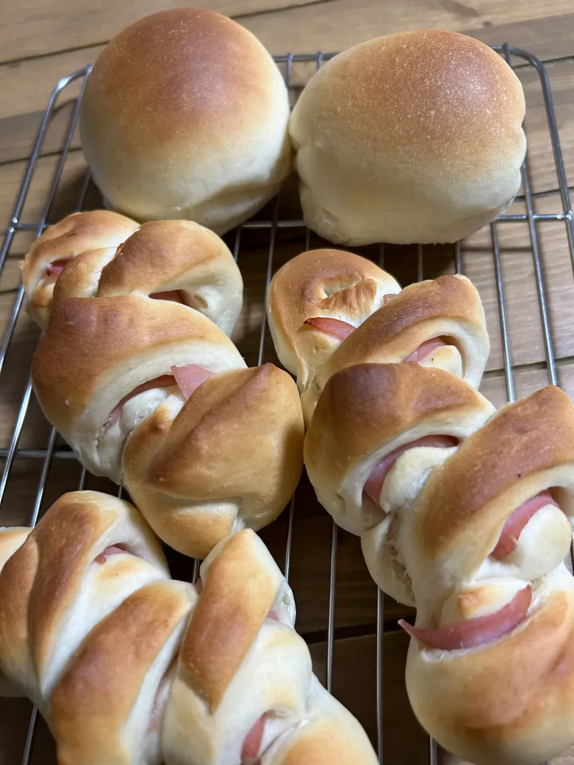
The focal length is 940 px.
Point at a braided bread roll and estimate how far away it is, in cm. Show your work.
Pixel: (171, 415)
Endpoints: (52, 317), (284, 505)
Size in the image = sqrt((284 - 52)^2 + (505 - 317)^2) = 299 px
Actual size ≈ 9.6 cm
Depth = focal length * actual size / size in the image = 940 * 9.6 / 299 = 30.2 cm
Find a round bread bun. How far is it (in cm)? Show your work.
Pixel: (409, 140)
Endpoints: (301, 188), (521, 89)
Size in the image = sqrt((521 - 301)^2 + (188 - 89)^2) = 241 px
Actual size ≈ 8.8 cm
Depth = focal length * actual size / size in the image = 940 * 8.8 / 241 = 34.3 cm
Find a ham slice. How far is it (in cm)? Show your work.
Pixel: (475, 626)
Endpoints: (421, 642), (527, 609)
Size in the image = sqrt((527 - 421)^2 + (642 - 609)^2) = 111 px
Actual size ≈ 3.1 cm
Depth = focal length * actual size / size in the image = 940 * 3.1 / 111 = 26.3 cm
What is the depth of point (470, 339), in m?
0.309
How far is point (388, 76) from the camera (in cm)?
34.2
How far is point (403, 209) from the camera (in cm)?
34.6
